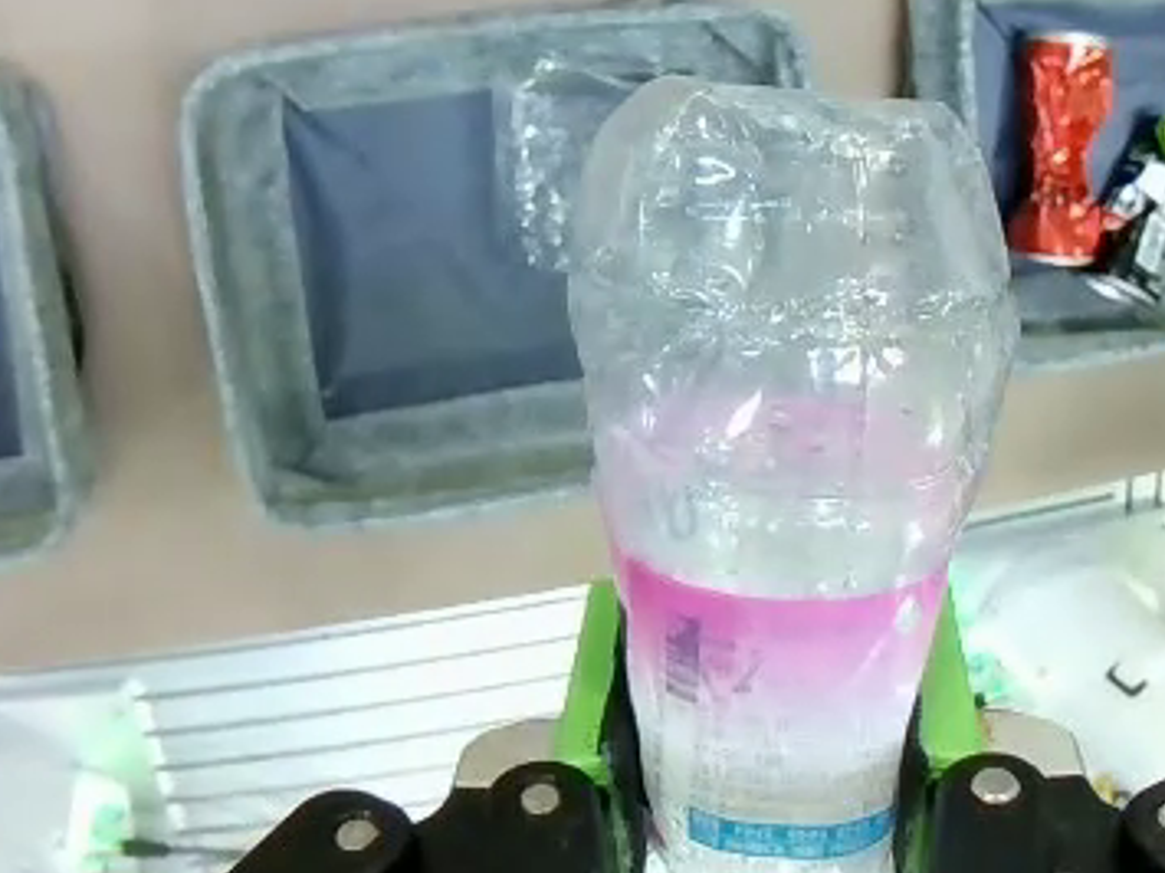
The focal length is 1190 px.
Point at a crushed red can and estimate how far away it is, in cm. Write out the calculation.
Location: (1068, 70)
Endpoints: (1054, 264), (1066, 35)
Size in pixels = √((1066 − 1054)² + (264 − 35)²) = 229 px
True size ≈ 12.6 cm
Distance from the camera = focal length × true size ÷ size in pixels = 1190 × 12.6 ÷ 229 = 65.5 cm
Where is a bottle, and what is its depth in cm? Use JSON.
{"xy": [792, 310], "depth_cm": 10.1}
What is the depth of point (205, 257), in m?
0.48
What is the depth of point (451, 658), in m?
0.81
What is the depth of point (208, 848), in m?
0.77
